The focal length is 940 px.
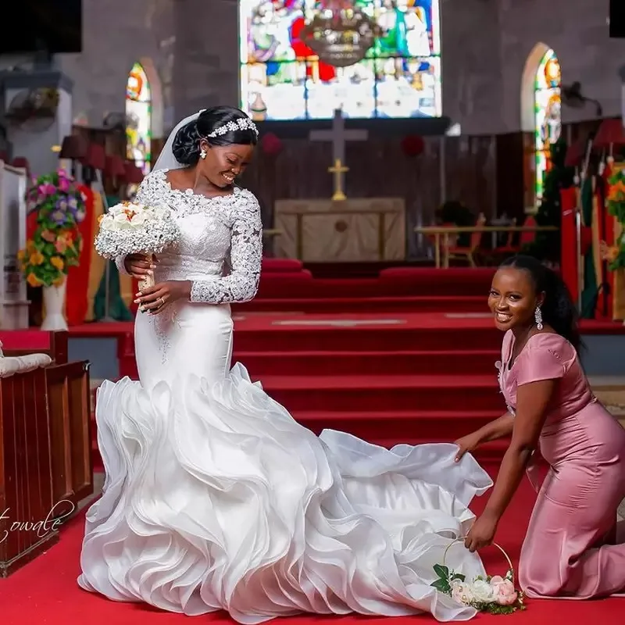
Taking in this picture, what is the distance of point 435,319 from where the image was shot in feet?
26.6

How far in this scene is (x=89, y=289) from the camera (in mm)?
9352

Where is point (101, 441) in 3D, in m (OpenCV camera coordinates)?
(-0.74, 0.45, 3.32)

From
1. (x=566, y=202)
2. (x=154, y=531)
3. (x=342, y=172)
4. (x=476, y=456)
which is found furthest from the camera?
(x=342, y=172)

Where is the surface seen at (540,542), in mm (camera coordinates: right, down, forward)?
(761, 769, 3156)

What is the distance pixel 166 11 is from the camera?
1574cm

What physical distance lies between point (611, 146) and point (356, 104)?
6938 millimetres

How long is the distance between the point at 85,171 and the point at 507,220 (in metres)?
6.88

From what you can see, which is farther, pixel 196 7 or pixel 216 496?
pixel 196 7

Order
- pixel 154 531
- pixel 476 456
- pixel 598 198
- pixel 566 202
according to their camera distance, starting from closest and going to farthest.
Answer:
pixel 154 531
pixel 476 456
pixel 598 198
pixel 566 202

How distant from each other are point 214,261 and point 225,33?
13937mm

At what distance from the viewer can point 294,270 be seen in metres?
11.2

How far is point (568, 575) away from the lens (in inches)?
123

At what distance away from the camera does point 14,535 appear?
3.62 meters

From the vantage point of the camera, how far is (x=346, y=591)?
2.98 meters

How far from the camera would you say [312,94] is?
1638 cm

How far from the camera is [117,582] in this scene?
3.15m

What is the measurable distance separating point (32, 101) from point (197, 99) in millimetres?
4074

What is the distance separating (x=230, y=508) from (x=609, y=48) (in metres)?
13.0

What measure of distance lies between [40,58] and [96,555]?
1090 centimetres

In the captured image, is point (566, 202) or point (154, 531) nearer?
point (154, 531)

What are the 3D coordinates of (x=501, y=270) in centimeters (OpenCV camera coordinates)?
(61, -14, 307)

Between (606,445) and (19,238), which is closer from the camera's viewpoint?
(606,445)
